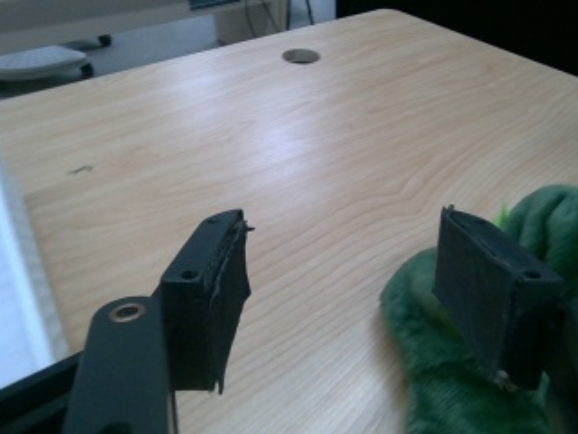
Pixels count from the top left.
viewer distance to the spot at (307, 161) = 34.4 cm
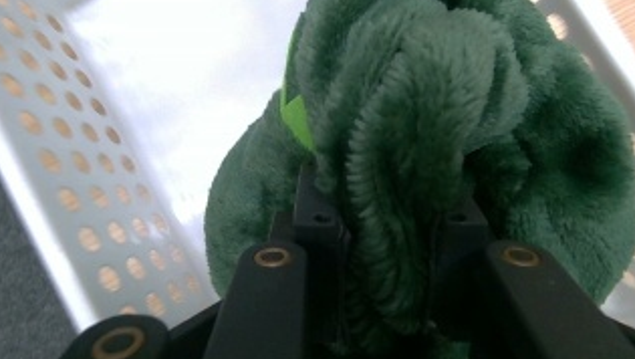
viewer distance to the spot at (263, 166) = 11.3 cm
